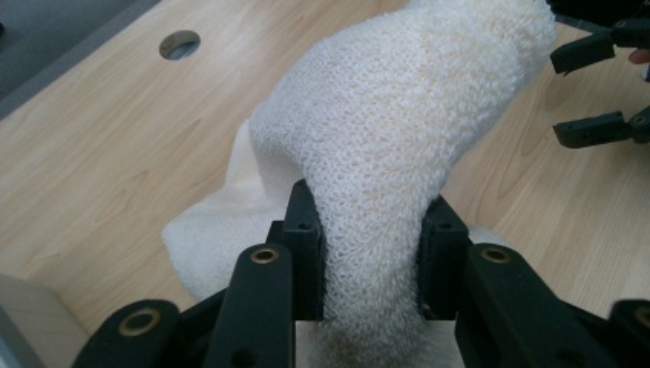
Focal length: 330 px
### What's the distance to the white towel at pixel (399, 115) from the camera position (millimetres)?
78

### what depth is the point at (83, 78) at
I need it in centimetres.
37.6

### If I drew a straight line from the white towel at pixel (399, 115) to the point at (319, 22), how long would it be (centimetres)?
35.3

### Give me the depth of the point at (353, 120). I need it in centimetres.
8.1

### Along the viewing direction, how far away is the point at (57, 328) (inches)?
8.8

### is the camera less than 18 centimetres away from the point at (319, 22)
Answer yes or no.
no

